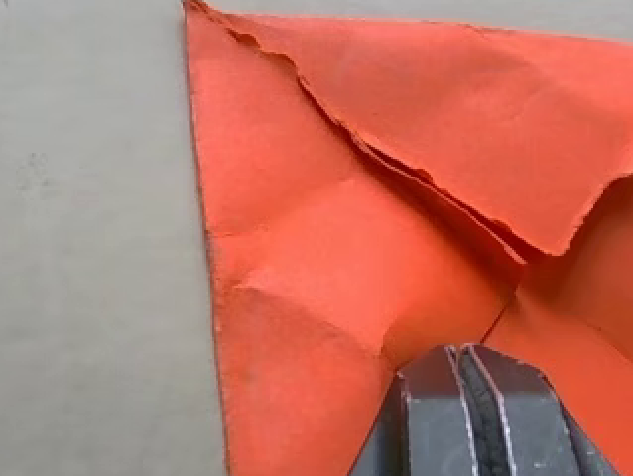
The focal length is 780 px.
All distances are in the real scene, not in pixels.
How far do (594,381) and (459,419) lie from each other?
0.050 m

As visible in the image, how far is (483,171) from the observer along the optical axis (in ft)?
0.383

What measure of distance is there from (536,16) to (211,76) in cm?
7.5

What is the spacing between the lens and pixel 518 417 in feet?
0.225

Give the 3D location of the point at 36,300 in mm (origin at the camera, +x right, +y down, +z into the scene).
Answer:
(-34, 8, 99)

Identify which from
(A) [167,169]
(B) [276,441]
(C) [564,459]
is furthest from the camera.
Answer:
(A) [167,169]

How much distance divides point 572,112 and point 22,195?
0.084 meters

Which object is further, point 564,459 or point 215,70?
point 215,70

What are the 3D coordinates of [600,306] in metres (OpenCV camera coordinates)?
(0.044, 0.010, 0.117)

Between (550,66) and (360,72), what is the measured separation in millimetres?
35

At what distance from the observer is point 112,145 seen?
11.6 cm

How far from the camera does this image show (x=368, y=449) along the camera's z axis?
0.070 meters

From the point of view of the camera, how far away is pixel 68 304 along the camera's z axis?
0.326 ft

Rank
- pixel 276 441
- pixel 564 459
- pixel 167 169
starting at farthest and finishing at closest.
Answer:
pixel 167 169, pixel 276 441, pixel 564 459

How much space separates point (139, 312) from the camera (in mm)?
101

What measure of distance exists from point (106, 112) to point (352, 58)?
3.8 centimetres

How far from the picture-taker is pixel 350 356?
9.3 cm

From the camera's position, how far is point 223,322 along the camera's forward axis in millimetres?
98

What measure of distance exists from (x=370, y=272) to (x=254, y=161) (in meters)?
0.025

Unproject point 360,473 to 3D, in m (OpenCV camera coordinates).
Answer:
(0.004, 0.021, 0.067)

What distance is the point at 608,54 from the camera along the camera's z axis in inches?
5.67

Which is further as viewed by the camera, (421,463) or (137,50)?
(137,50)

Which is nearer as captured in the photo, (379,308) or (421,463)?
(421,463)
